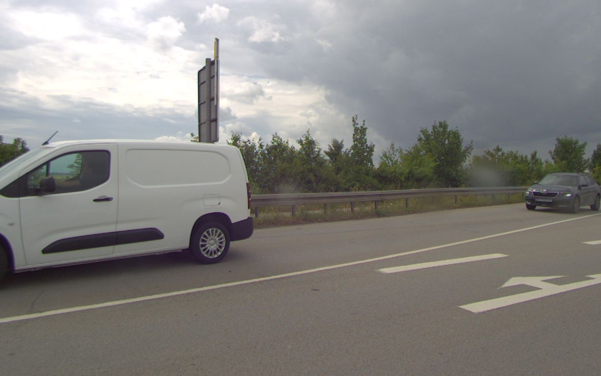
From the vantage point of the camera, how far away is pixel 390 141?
27.2 meters

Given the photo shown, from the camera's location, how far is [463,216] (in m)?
14.4

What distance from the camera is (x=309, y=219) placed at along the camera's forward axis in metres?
12.1

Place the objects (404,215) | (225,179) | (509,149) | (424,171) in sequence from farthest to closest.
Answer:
1. (509,149)
2. (424,171)
3. (404,215)
4. (225,179)

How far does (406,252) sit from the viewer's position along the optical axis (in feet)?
26.5

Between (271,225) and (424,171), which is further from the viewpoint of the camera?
(424,171)

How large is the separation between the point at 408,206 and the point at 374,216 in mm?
2908

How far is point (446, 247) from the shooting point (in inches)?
339

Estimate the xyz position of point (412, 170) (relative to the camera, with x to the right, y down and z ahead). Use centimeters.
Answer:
(630, -96, 2479)

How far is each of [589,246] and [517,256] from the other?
2.59m

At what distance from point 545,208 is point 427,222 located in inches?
342

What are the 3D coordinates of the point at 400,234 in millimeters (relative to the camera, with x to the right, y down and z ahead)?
(2305, 1017, 10239)

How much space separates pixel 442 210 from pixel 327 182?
244 inches

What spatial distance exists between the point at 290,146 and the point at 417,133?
1376cm

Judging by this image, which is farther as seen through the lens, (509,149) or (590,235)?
(509,149)

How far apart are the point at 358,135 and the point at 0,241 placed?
20.0 m

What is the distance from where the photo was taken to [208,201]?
6.58m

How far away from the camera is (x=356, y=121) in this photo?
23987 millimetres

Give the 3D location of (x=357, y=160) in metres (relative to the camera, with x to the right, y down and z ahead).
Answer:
(3.08, -1.43, 23.80)

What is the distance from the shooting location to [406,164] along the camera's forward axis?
2433 cm

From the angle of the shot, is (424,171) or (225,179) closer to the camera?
(225,179)

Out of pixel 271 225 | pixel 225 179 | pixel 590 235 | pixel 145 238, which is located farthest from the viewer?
pixel 590 235

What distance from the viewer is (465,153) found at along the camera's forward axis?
1156 inches
